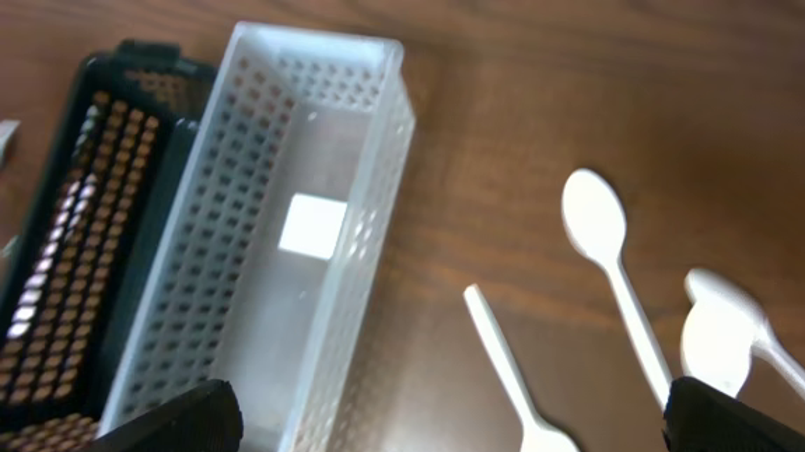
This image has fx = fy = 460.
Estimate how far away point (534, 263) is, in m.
0.328
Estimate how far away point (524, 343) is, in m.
0.320
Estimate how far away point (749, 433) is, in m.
0.072
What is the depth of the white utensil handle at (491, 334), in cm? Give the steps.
Physical size ≈ 10.5 cm
Edge pixels: (469, 286), (532, 425)
Apparent size = √((532 - 469)² + (425 - 286)²) = 153 px
Depth = focal length × physical size / apparent size = 460 × 10.5 / 153 = 31.6 cm
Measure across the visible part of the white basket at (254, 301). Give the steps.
Physical size ≈ 13.9 cm
Edge pixels: (167, 222), (370, 286)
Apparent size = √((370 - 167)² + (286 - 222)²) = 213 px
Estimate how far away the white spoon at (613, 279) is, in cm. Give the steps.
Physical size ≈ 15.7 cm
Edge pixels: (577, 169), (649, 385)
Apparent size = √((649 - 577)² + (385 - 169)²) = 228 px
Depth = focal length × physical size / apparent size = 460 × 15.7 / 228 = 31.7 cm
